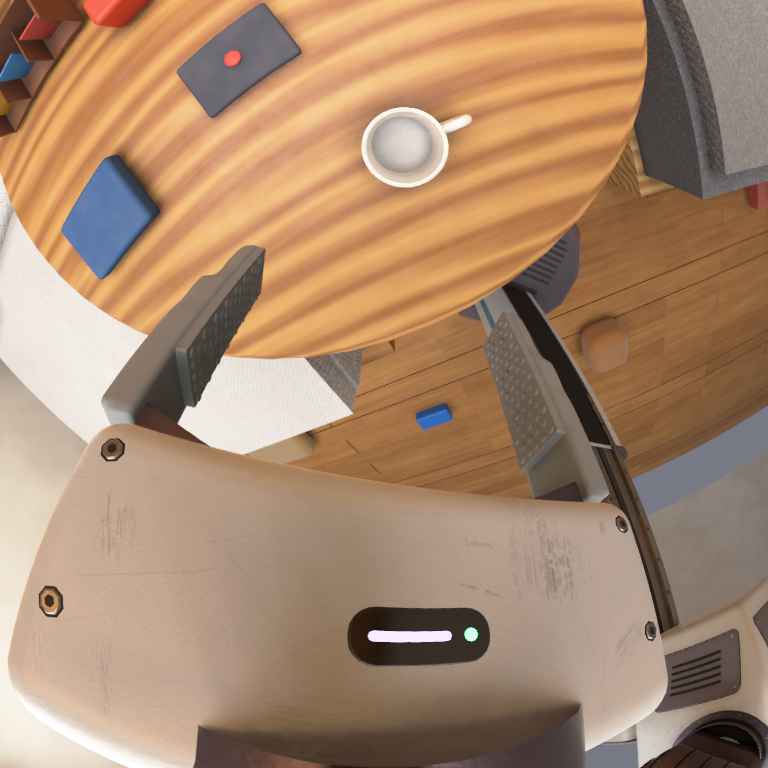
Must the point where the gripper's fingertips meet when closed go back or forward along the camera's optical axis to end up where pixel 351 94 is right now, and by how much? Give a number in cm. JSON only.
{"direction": "forward", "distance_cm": 13.2}

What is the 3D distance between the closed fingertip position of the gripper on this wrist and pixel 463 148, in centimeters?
30.2

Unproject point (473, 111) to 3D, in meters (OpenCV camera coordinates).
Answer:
(0.099, -0.301, 0.283)

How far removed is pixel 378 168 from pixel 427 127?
76 millimetres

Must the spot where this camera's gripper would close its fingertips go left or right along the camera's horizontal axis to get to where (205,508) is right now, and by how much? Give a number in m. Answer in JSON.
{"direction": "left", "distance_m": 0.023}

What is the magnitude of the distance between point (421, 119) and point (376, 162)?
0.229 feet

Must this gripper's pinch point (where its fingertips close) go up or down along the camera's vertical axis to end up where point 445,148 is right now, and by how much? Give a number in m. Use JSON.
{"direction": "up", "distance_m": 0.180}

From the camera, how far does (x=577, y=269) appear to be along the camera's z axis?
97.9cm

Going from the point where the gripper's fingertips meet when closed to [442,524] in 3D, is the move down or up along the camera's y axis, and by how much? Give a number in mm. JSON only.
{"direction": "down", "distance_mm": 57}

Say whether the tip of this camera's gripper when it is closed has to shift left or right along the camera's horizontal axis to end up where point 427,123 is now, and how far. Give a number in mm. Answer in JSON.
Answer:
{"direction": "right", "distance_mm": 44}

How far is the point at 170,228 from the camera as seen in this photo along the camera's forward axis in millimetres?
368

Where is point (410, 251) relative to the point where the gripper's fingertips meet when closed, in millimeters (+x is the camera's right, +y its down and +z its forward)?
(34, -131, 265)

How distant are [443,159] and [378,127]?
3.86 inches

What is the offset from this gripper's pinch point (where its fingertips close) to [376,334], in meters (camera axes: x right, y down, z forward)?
(-0.011, -0.036, 0.353)

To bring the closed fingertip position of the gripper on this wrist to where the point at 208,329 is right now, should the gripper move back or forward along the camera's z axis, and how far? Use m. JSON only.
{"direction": "back", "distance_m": 0.055}

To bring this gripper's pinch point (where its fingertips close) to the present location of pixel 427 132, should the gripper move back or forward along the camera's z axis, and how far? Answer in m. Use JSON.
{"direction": "forward", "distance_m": 0.158}

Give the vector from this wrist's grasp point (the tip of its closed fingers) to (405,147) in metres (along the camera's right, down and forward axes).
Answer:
(0.024, -0.225, 0.171)

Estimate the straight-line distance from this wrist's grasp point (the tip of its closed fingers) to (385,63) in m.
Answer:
0.32

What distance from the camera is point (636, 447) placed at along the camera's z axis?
6.941 feet

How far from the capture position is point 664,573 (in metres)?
0.36
